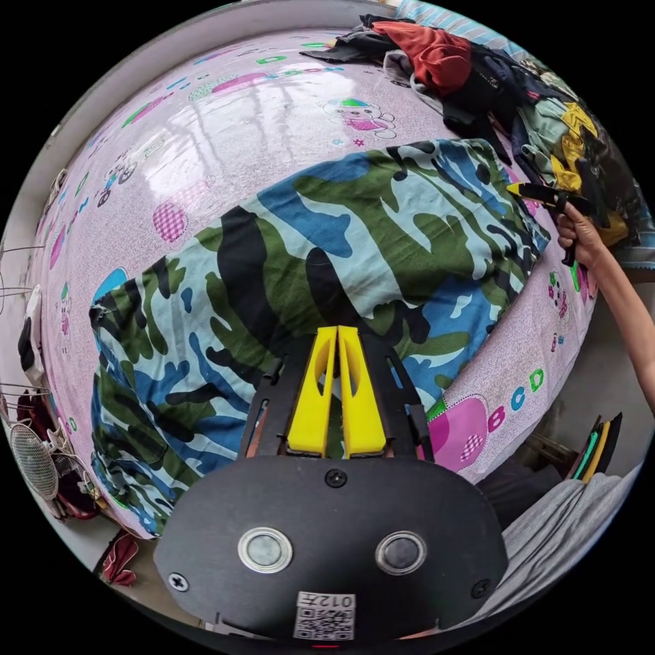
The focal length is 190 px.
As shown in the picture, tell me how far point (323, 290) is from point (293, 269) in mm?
34

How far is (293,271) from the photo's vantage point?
0.171 metres

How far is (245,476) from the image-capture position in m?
0.045

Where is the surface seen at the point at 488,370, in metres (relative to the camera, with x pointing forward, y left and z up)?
(0.212, -0.222, -0.052)

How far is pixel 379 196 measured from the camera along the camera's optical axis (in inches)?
6.91

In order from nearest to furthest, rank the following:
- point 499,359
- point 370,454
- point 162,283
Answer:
point 370,454 < point 162,283 < point 499,359

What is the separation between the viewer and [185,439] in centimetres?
16.2

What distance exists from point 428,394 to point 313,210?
22.0cm

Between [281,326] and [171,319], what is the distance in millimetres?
116

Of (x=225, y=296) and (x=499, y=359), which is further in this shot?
(x=499, y=359)

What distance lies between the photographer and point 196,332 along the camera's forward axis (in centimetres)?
16.2

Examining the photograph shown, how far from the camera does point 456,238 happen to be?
0.186 m

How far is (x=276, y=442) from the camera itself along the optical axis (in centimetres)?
6.1

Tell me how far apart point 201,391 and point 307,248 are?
0.591ft

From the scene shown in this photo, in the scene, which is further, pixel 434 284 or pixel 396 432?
pixel 434 284

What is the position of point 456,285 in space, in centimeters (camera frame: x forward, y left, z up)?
(19.0, -14.6, 5.4)

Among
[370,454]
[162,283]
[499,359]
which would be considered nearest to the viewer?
[370,454]

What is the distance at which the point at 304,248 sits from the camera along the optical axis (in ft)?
0.563

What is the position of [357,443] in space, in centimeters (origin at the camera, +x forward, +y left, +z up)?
(6.2, -1.0, -4.0)

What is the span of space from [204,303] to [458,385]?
0.305m

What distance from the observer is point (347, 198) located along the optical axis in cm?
17.4

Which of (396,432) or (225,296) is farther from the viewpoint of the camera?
(225,296)

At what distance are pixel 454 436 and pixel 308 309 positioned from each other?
0.256 m
